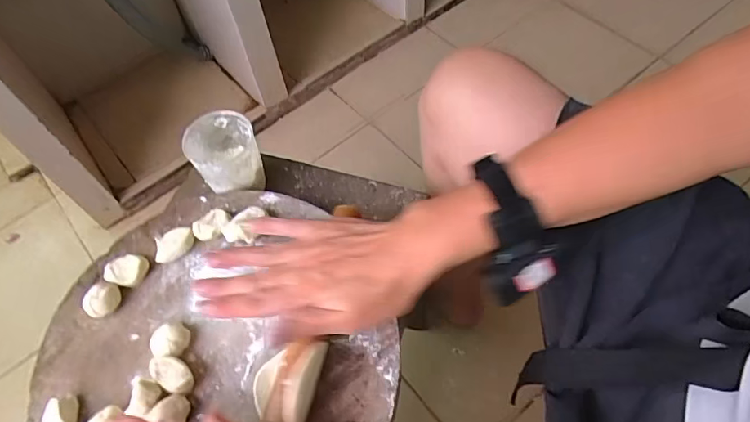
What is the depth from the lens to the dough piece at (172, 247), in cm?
42.6
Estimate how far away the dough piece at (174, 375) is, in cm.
36.6
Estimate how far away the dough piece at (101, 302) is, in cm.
40.0
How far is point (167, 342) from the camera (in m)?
0.37
